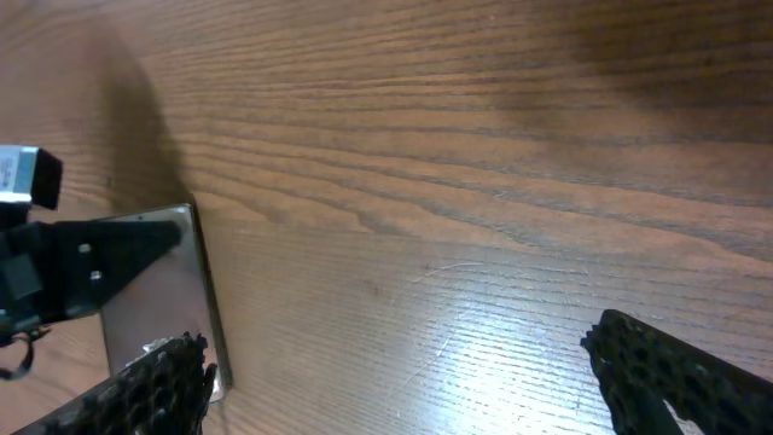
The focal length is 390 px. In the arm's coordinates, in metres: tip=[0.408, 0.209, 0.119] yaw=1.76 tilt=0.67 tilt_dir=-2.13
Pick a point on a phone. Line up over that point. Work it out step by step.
Phone: at (152, 296)
Spot straight below the gripper: (505, 284)
Gap right in the image ≈ -0.278 m
Gap up in the image ≈ -0.030 m
Image right, in the arm's axes = (cos(yaw), sin(yaw)) = (cos(1.76), sin(1.76)) = (-0.188, 0.982)
Image up, in the arm's axes = (-sin(yaw), cos(yaw)) = (-0.982, -0.188)
Move = gap right × image right + gap up × image up = -0.278 × (-0.188, 0.982) + (-0.030) × (-0.982, -0.188) = (0.082, -0.267) m
New position = tip + move = (0.408, 0.209) + (0.082, -0.267) = (0.490, -0.058) m
Length of the move = √(0.082² + (-0.267)²) = 0.279 m
Already lined up (within 0.02 m)? 0.279 ≥ 0.02, so no
